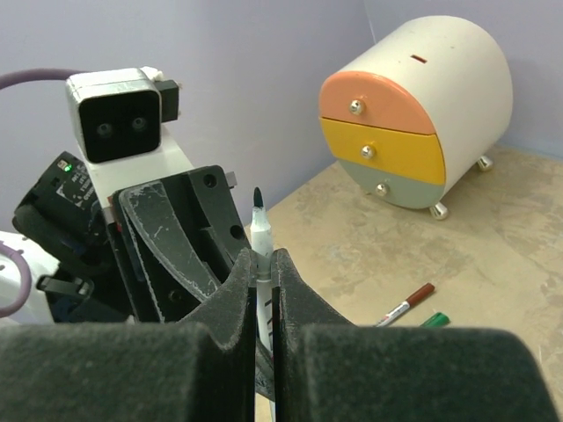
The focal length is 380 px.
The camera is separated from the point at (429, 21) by 546 mm.
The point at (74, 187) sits 247 mm from the camera.
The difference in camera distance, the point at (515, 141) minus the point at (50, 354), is 630 mm.
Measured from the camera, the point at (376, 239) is 626 mm away.
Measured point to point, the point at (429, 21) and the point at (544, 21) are 144 mm apart.
